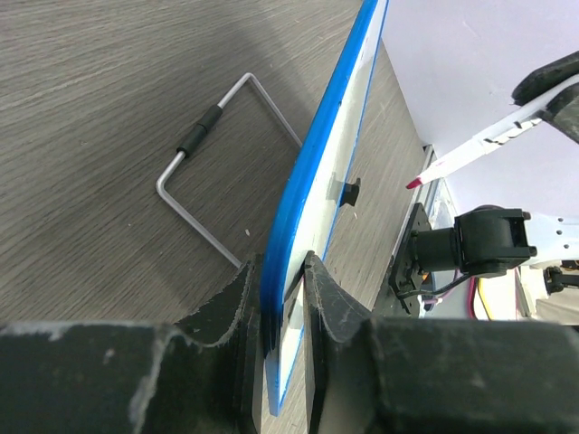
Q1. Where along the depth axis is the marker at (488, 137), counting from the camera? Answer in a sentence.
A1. Measured from the camera, the marker at (488, 137) is 15.2 centimetres away.

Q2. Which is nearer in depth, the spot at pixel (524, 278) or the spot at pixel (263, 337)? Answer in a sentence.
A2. Comparing the spot at pixel (524, 278) with the spot at pixel (263, 337), the nearer to the camera is the spot at pixel (263, 337).

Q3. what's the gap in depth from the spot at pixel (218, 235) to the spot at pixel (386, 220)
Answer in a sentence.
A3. Subtracting the depth of the spot at pixel (218, 235) from that of the spot at pixel (386, 220) gives 24.5 centimetres.

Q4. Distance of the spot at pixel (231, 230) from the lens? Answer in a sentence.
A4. The image puts the spot at pixel (231, 230) at a depth of 26.6 centimetres.

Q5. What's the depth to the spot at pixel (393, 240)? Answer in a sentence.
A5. The distance from the camera to the spot at pixel (393, 240) is 50.9 centimetres.

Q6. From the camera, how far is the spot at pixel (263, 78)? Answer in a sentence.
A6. Measured from the camera, the spot at pixel (263, 78) is 33.1 centimetres away.

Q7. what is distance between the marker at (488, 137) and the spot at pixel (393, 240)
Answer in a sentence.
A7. Between the marker at (488, 137) and the spot at pixel (393, 240), the distance is 36.8 centimetres.

